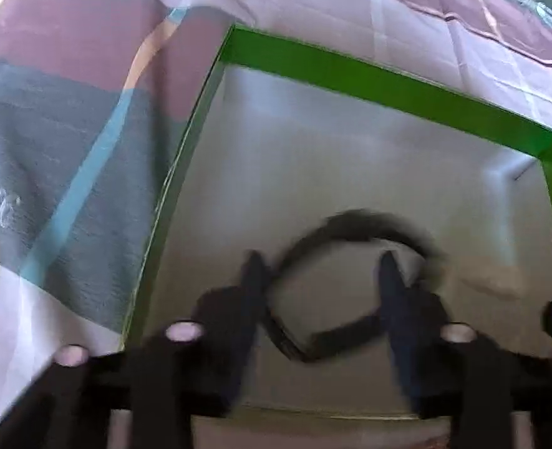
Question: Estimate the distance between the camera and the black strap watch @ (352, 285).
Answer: Roughly 24.2 cm

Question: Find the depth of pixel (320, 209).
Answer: Roughly 26.0 cm

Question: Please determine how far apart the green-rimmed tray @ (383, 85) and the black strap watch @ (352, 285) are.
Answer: Roughly 13.6 cm

